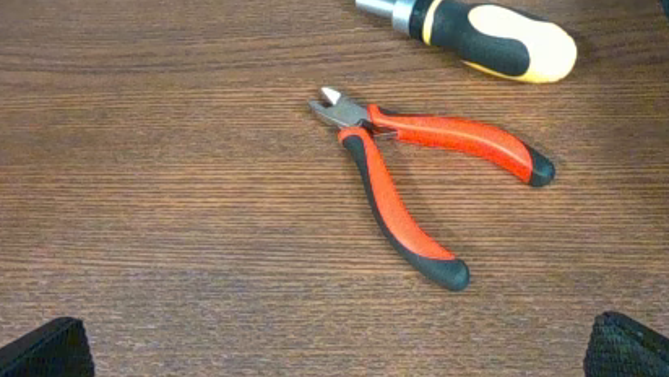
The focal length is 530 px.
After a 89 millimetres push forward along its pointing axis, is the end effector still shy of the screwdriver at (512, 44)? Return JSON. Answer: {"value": true}
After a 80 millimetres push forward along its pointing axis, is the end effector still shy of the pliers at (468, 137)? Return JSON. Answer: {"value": true}
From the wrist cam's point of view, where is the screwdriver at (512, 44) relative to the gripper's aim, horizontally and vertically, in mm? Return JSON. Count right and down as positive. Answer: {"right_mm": 73, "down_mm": -16}
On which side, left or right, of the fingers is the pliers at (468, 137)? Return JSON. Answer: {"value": "right"}
